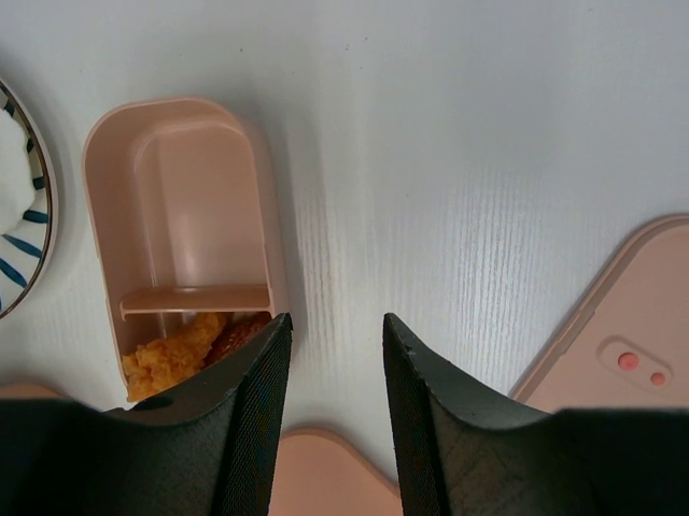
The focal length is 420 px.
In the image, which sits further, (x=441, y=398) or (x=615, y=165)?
(x=615, y=165)

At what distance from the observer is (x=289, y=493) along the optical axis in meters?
0.296

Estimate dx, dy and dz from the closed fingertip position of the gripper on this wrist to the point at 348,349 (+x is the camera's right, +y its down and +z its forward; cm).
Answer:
(0.6, 3.8, 13.1)

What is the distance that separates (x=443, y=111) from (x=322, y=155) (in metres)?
0.076

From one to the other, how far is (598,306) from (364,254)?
0.145 meters

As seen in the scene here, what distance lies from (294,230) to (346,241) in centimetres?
3.4

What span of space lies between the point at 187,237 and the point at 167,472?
0.241 meters

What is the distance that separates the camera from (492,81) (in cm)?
24.0

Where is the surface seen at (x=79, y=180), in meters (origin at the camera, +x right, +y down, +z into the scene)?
(-0.177, -0.055, 0.279)

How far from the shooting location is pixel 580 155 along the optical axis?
0.795 ft

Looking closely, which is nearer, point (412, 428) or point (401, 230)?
point (412, 428)

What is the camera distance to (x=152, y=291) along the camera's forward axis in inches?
10.89

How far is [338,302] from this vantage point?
0.275 m

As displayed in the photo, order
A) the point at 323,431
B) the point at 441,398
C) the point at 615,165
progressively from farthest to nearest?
the point at 323,431
the point at 615,165
the point at 441,398

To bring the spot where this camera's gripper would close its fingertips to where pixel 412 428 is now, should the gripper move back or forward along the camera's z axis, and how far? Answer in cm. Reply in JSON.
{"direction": "back", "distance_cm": 6.3}

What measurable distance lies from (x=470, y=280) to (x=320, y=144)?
125mm

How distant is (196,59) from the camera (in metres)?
0.256

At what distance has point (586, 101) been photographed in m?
0.237

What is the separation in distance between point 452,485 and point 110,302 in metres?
0.245

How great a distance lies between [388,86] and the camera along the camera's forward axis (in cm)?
24.7

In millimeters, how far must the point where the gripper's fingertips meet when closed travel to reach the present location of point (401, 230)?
126

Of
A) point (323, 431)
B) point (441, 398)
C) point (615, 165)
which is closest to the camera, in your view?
point (441, 398)

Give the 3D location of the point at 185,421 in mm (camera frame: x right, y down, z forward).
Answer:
(-22, 22, 57)

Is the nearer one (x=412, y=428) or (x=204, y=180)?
(x=412, y=428)

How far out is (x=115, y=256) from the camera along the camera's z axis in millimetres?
255

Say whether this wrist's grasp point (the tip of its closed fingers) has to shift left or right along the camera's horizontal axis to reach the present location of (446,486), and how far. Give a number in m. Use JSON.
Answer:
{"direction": "right", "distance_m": 0.019}

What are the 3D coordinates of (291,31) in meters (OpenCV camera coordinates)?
(-0.031, -0.136, 0.248)
